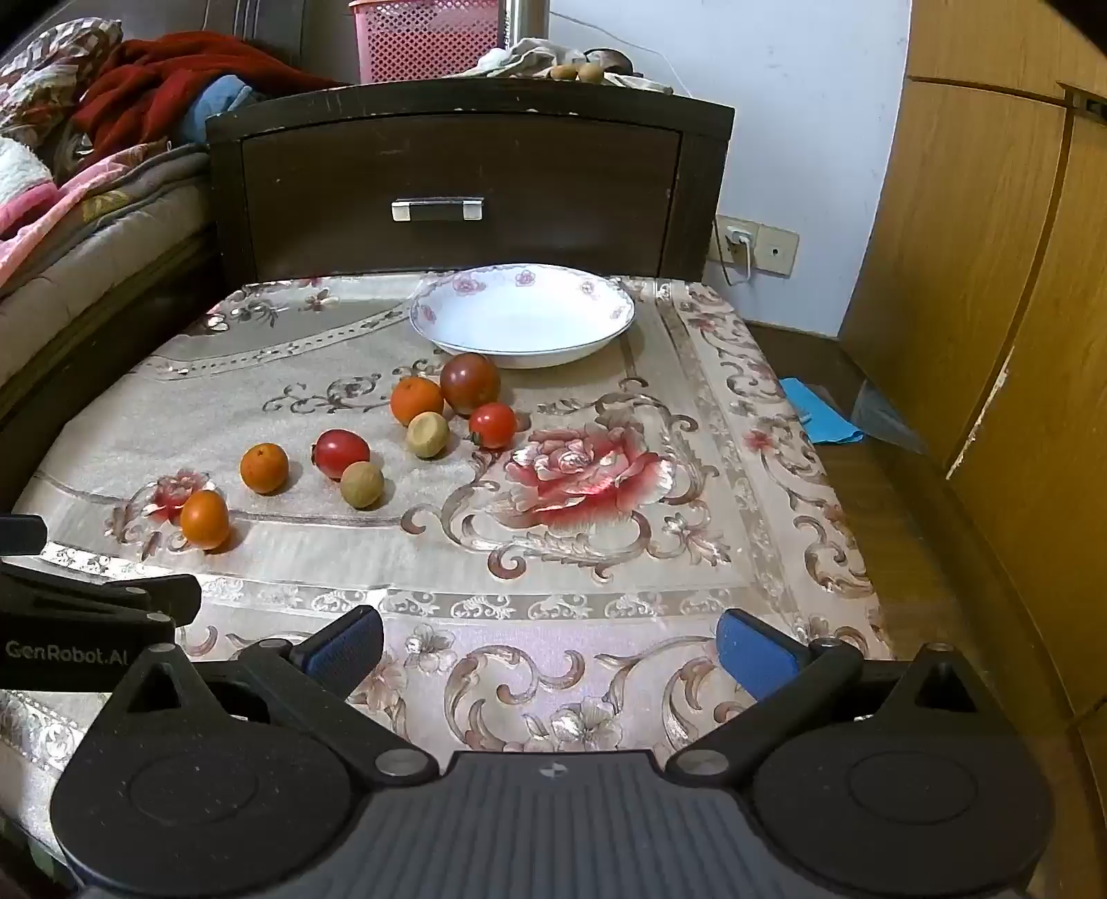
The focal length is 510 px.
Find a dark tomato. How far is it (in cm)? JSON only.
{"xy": [470, 379], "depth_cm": 32.5}
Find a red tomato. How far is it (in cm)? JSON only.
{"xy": [336, 451], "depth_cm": 28.2}
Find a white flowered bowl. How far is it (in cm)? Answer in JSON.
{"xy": [520, 313], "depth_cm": 44.5}
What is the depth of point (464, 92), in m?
0.366
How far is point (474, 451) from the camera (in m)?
0.320
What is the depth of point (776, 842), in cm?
3.9
